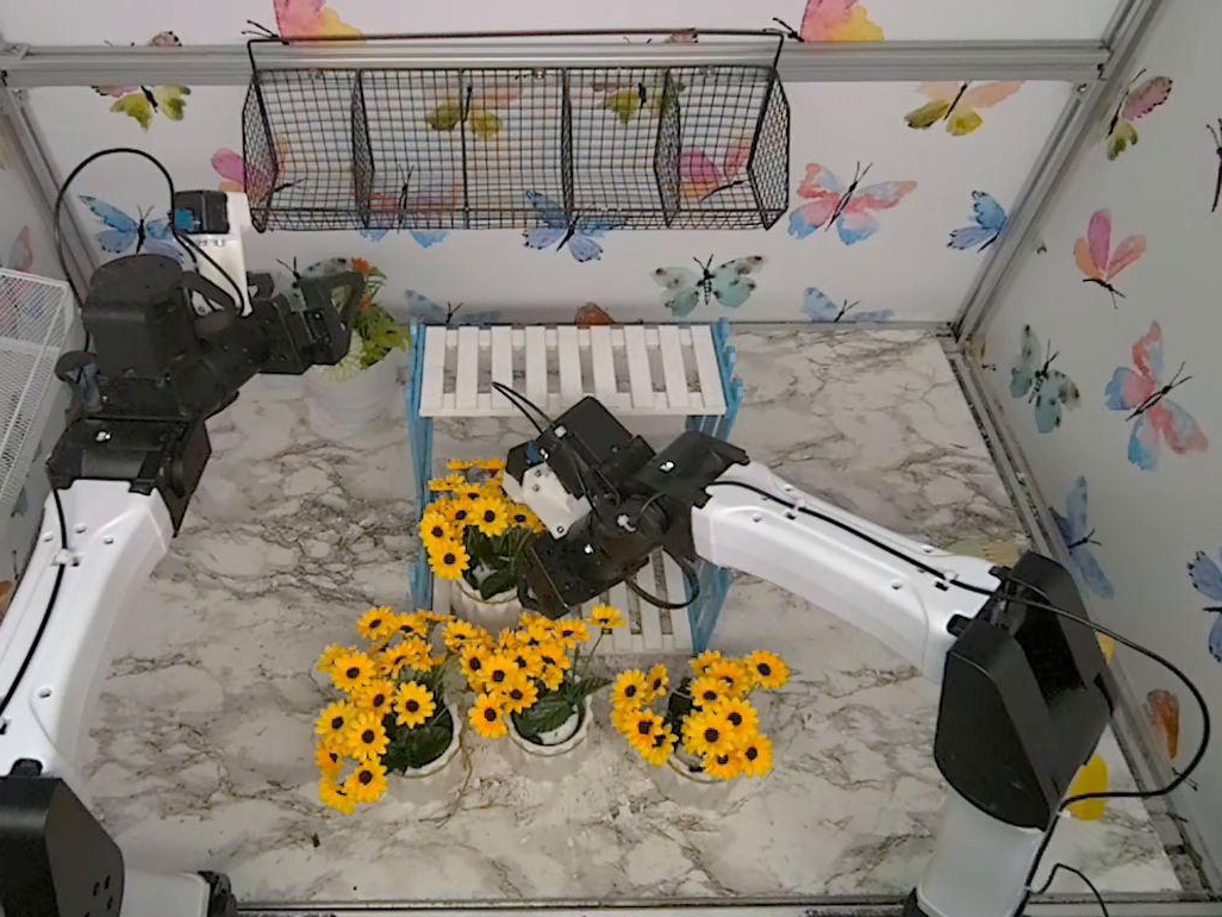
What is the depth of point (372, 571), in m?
0.998
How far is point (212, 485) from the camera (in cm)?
107.9
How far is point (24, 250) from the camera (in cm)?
106.8
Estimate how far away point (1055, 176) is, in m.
1.051
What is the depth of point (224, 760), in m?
0.870
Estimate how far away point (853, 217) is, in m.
1.137
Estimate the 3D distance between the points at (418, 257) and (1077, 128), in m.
0.781
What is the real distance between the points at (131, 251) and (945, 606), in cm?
104.4
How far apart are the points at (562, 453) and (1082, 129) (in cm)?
75.6
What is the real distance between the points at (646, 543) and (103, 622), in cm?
35.0
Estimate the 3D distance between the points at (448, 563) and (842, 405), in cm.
60.3
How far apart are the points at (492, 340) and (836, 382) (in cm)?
56.2
